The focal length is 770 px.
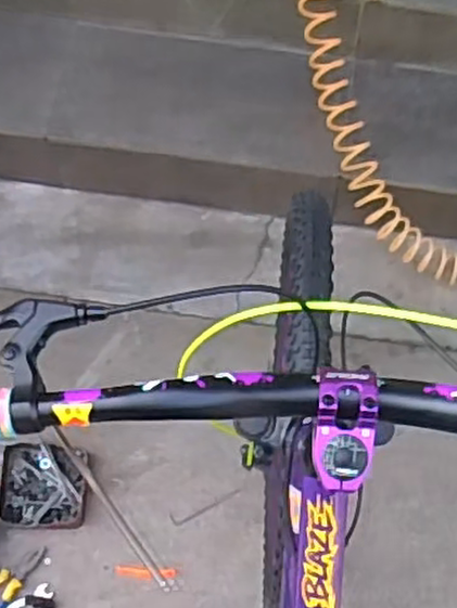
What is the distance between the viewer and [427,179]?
64.81 inches

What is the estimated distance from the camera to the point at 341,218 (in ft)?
5.15

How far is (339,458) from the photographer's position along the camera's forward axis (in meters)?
0.51

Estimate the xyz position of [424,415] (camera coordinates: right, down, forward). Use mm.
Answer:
(131, 75, 502)

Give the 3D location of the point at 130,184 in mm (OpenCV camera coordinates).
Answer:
(-198, -235, 1659)

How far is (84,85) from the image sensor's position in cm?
163.7

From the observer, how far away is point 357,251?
1604 millimetres

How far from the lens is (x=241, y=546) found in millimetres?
1338

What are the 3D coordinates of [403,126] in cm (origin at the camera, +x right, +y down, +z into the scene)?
(36.2, -35.5, 164.3)

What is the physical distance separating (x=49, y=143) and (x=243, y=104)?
393mm

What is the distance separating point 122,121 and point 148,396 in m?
1.22

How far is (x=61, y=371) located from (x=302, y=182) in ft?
2.01

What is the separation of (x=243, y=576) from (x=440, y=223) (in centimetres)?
84.4

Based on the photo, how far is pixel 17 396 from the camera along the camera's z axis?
1.592ft

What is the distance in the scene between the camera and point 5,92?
1.65 m

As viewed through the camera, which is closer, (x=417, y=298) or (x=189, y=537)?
(x=189, y=537)

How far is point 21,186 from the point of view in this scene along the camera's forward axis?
5.675ft

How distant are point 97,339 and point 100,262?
0.578 ft

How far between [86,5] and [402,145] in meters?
0.68
